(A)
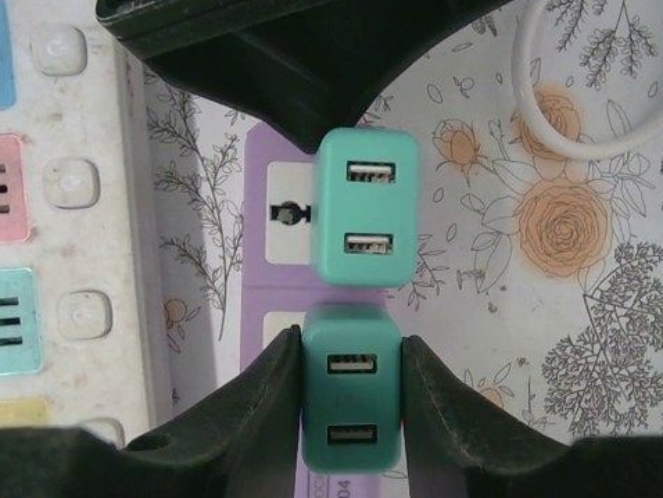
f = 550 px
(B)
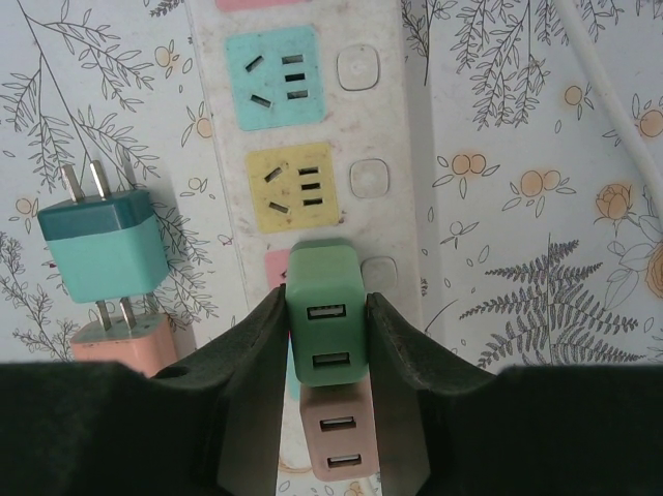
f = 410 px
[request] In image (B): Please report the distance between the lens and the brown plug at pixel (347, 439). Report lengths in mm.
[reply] About 146 millimeters
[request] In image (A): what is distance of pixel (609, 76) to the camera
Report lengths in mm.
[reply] About 221 millimeters
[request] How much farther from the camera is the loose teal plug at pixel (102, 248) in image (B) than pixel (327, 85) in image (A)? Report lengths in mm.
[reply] 29 millimeters
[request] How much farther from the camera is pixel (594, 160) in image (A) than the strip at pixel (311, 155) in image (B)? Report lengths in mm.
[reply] 56 millimeters
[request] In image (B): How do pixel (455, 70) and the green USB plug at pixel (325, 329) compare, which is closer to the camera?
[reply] The green USB plug at pixel (325, 329)
